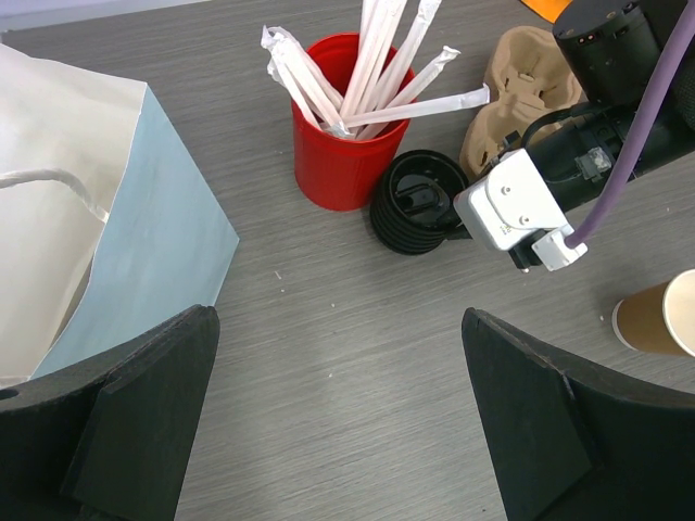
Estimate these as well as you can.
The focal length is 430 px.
| the red cup at [339, 173] forward separation from the jaw tips along the tool axis (centimeters) | 23.4 |
